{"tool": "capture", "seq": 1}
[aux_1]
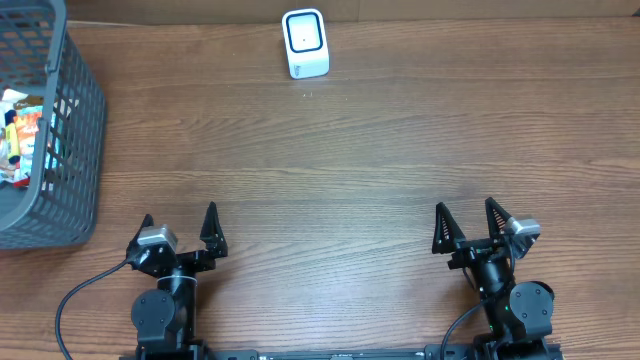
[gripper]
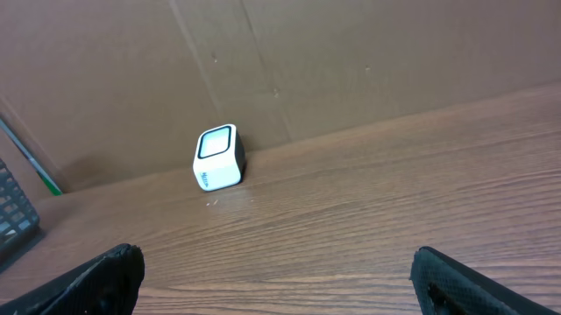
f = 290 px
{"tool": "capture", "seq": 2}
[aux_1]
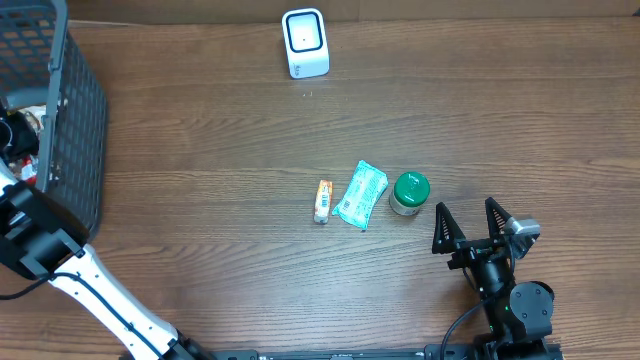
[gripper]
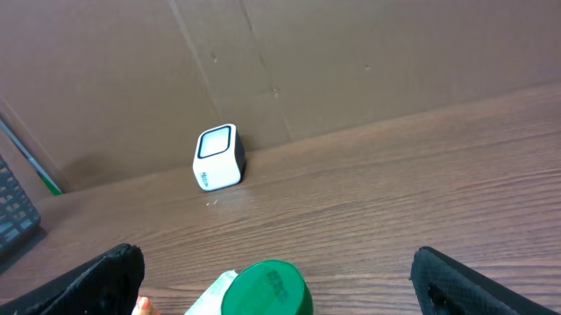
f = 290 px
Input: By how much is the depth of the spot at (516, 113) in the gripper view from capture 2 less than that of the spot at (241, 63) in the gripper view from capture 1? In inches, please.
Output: 5.7 inches
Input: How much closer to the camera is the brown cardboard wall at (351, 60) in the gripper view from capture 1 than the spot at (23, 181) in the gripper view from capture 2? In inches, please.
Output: 15.8 inches
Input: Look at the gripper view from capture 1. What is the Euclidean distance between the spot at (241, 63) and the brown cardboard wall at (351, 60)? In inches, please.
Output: approx. 8.7 inches
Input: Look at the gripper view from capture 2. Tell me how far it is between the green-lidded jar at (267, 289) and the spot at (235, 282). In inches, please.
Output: approx. 1.2 inches
